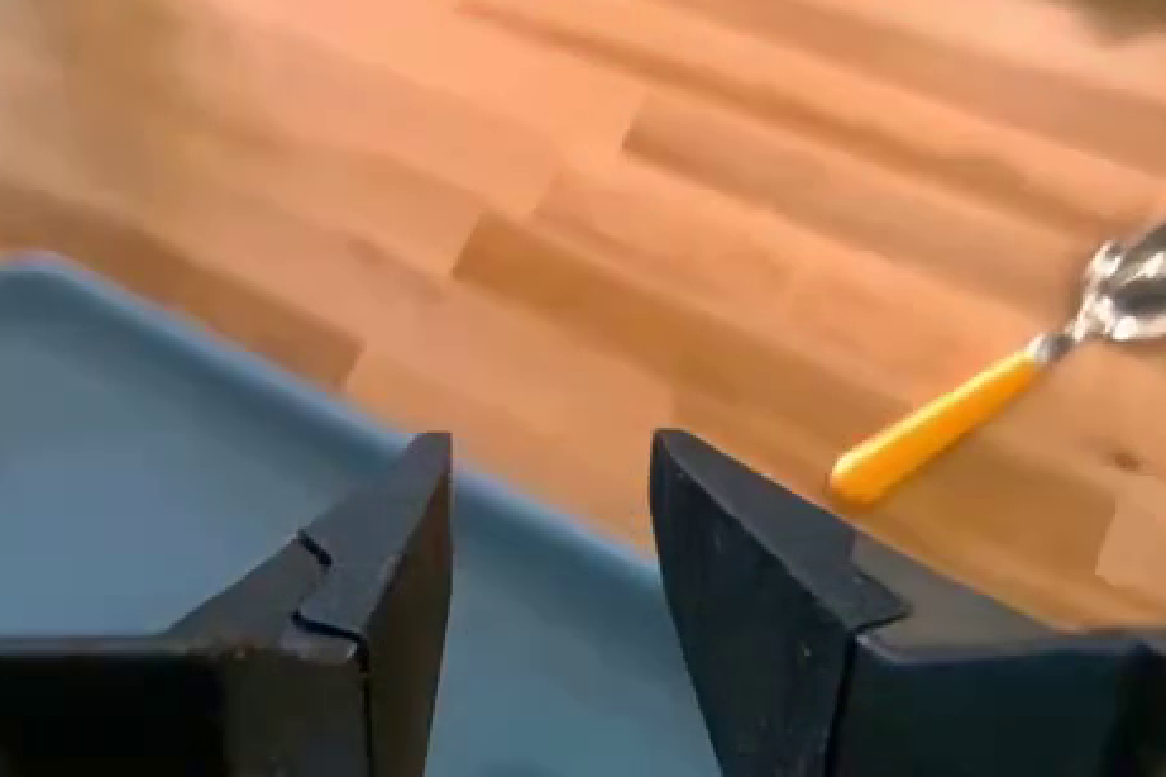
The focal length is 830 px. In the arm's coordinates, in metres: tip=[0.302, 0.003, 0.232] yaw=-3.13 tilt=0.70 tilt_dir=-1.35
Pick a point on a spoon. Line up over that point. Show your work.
Spoon: at (1050, 348)
Spot straight below the gripper: (607, 552)
Gap right in the picture ≈ 0.187 m
Gap up in the picture ≈ 0.083 m
Picture right, in the arm's axes = (cos(yaw), sin(yaw)) = (cos(-3.13), sin(-3.13)) = (-1.000, -0.012)
Picture up, in the arm's axes = (-sin(yaw), cos(yaw)) = (0.012, -1.000)
Move = gap right · picture right + gap up · picture up = 0.187 · (-1.000, -0.012) + 0.083 · (0.012, -1.000) = (-0.186, -0.085) m
Target = tip + move = (0.302, 0.003) + (-0.186, -0.085) = (0.116, -0.082) m
Length of the move = √((-0.186)² + (-0.085)²) = 0.205 m
Lined up before the move (within 0.02 m)? 0.205 ≥ 0.02, so no
